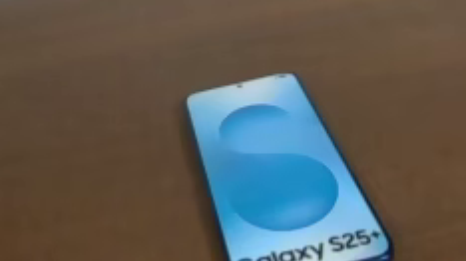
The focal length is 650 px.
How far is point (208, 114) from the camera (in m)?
0.401
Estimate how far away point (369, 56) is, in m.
0.441
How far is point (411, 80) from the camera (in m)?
0.412
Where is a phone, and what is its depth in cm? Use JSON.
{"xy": [301, 226], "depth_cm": 31.5}
